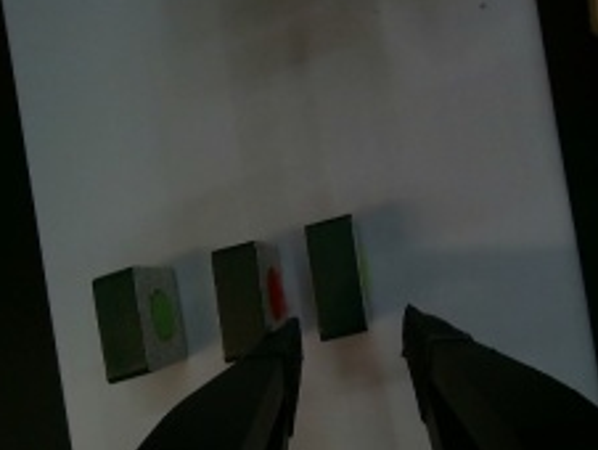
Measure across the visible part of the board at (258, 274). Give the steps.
Actual span: about 27.0 cm
Edge pixels: (50, 307), (573, 226)
Span in the image = sqrt((573 - 50)^2 + (307 - 226)^2) = 529 px
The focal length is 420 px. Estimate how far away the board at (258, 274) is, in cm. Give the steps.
Depth = focal length * actual span / span in the image = 420 * 27.0 / 529 = 21.4 cm
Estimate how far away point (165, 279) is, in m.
0.207
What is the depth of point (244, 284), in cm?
18.2
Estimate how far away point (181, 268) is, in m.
0.216
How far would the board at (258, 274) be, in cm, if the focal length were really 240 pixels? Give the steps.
Depth = focal length * actual span / span in the image = 240 * 27.0 / 529 = 12.2 cm
